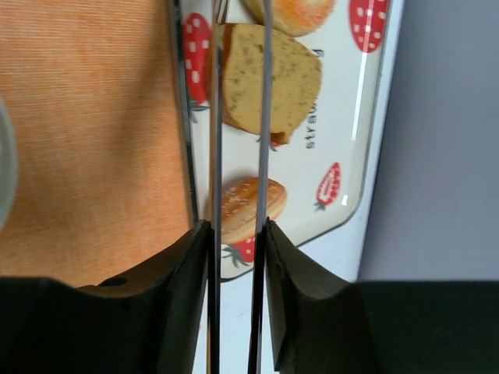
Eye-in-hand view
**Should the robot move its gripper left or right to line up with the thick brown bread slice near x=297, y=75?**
Right.

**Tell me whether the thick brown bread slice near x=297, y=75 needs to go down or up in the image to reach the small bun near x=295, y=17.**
Up.

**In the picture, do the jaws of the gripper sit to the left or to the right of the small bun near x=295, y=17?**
Left.

